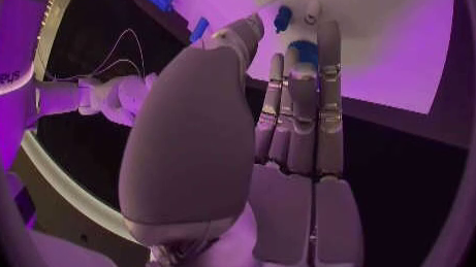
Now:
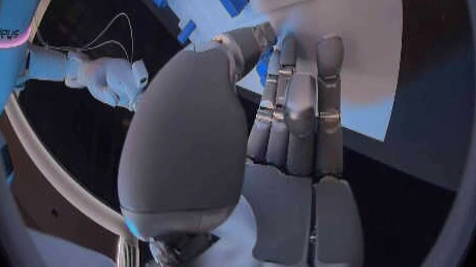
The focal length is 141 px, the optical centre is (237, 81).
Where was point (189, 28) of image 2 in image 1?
[200, 27]
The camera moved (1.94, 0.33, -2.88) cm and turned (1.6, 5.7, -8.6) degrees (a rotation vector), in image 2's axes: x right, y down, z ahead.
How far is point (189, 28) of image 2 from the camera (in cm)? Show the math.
Same point in image 1: (200, 27)
Lens distortion: too large to triangulate
Depth by eye ≈ 23.6 cm
